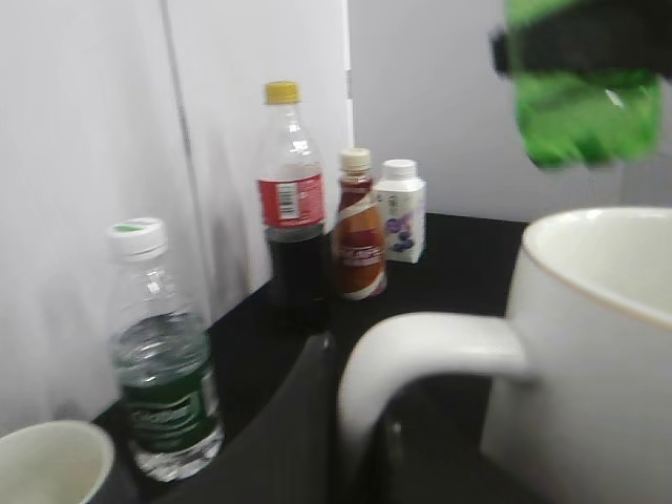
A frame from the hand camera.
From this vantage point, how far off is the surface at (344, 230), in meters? about 0.560m
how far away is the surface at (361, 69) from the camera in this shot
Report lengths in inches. about 32.6in
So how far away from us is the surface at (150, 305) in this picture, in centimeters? about 31.8cm
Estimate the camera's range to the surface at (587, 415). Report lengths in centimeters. about 7.6cm
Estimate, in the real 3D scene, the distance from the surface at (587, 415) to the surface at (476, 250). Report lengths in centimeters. about 64.0cm
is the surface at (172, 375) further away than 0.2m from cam yep
